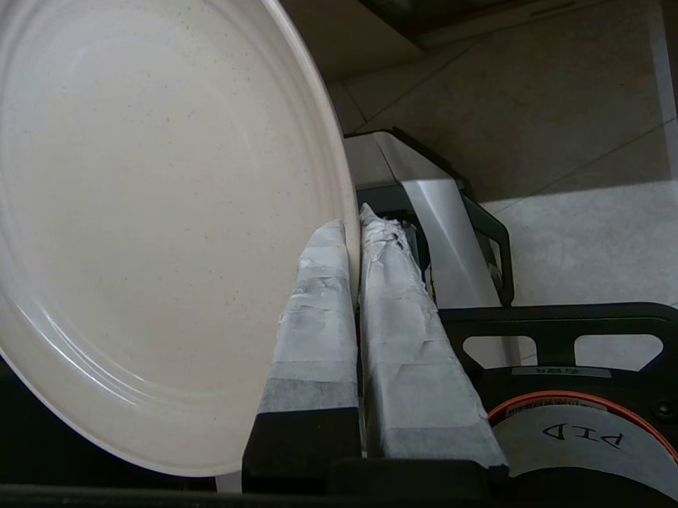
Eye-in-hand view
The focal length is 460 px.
What's the camera's distance to pixel <407, 68> (m)? Use a full sentence.
The z-distance from the camera to pixel <407, 68> is 1.037m.
From this vantage point, how far off is pixel <535, 126> (m)? Use a full sentence.
From the lens, pixel <535, 126> is about 0.981m away.
0.7m: is pixel <482, 87> farther than that from the camera?
yes
Distance of pixel <542, 271> from camera < 1.6m?
yes
Estimate the camera's range to pixel <646, 186>. Report lengths in m. Use a full sentence.
The distance from the camera to pixel <646, 186> is 0.940m.
